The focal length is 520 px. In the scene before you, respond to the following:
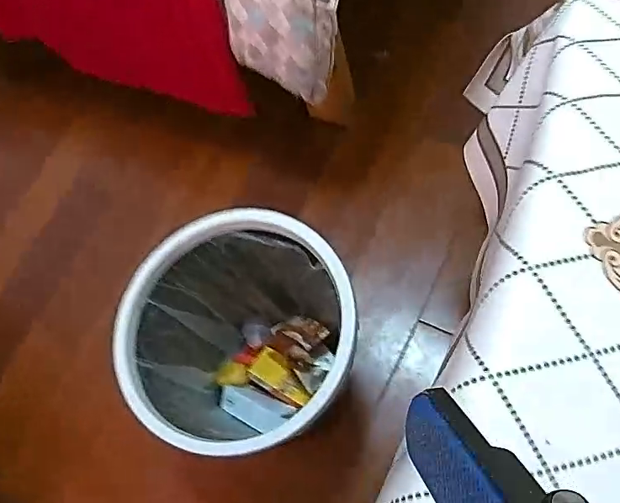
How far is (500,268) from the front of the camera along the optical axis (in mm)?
303

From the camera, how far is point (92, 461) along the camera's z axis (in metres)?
0.724

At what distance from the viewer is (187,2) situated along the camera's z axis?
2.222 ft

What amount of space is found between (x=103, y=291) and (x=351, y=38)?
2.301 ft

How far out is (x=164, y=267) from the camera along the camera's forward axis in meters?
0.548

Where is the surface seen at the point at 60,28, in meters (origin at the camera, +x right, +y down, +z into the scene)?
(-0.471, -0.446, 0.867)

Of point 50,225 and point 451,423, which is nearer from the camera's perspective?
point 451,423

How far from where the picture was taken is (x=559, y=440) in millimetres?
244

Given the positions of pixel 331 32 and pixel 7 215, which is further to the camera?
pixel 7 215

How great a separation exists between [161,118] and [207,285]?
21.85 inches

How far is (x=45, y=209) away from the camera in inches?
38.55

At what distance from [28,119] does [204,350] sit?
865mm

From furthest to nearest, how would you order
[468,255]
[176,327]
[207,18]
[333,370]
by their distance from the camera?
[468,255] > [207,18] > [176,327] > [333,370]

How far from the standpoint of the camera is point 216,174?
0.922 metres

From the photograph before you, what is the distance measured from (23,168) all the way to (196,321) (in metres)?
0.721

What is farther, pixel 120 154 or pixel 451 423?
pixel 120 154

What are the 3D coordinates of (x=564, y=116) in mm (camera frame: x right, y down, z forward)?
(184, -91, 327)

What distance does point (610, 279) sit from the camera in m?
0.274

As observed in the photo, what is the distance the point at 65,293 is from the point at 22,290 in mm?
112

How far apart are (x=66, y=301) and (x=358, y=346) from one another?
52.6cm

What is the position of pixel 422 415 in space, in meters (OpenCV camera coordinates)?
(0.026, 0.036, 0.111)

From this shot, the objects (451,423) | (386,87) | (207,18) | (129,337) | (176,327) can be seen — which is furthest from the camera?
(386,87)

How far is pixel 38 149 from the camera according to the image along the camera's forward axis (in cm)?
106.7
